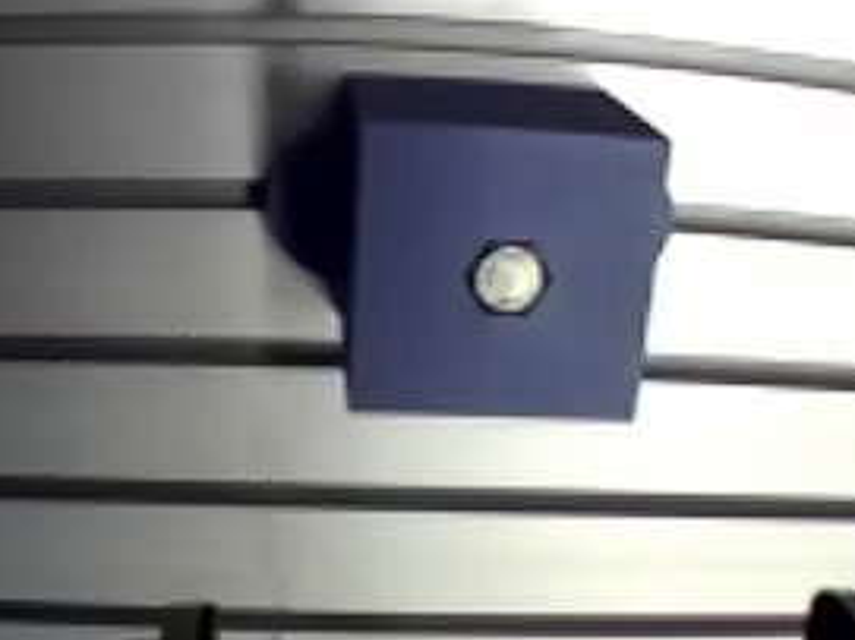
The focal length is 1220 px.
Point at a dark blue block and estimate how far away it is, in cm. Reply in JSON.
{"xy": [496, 165], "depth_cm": 27.3}
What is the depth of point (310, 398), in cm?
37.9
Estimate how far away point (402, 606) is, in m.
0.416
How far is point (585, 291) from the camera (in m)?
0.287
